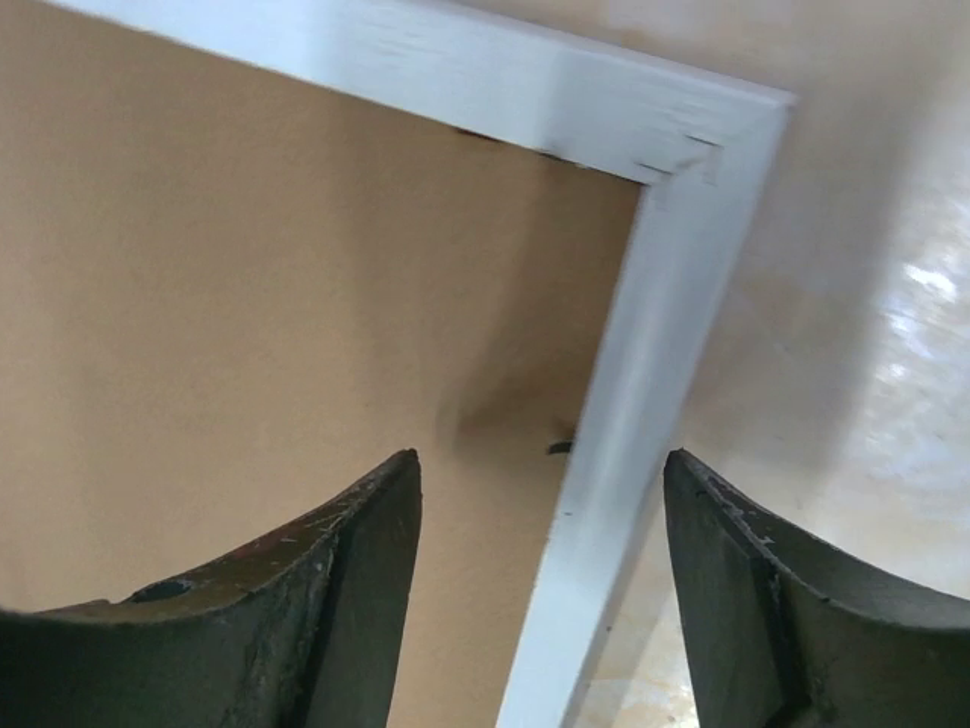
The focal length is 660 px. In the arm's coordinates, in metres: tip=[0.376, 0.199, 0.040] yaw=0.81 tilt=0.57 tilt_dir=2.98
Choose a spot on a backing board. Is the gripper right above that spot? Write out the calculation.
Backing board: at (193, 275)
Spot straight below the gripper: (568, 425)
Gap right in the picture ≈ -0.106 m
Gap up in the picture ≈ 0.030 m
Picture right, in the arm's axes = (cos(yaw), sin(yaw)) = (cos(0.81), sin(0.81)) = (0.689, 0.724)
Picture up, in the arm's axes = (-sin(yaw), cos(yaw)) = (-0.724, 0.689)
Move = gap right × picture right + gap up × picture up = -0.106 × (0.689, 0.724) + 0.030 × (-0.724, 0.689) = (-0.095, -0.056) m
Goal = tip + move = (0.376, 0.199) + (-0.095, -0.056) = (0.281, 0.143) m
Length of the move = √((-0.095)² + (-0.056)²) = 0.110 m
Lined up (within 0.02 m)? 0.110 ≥ 0.02, so no
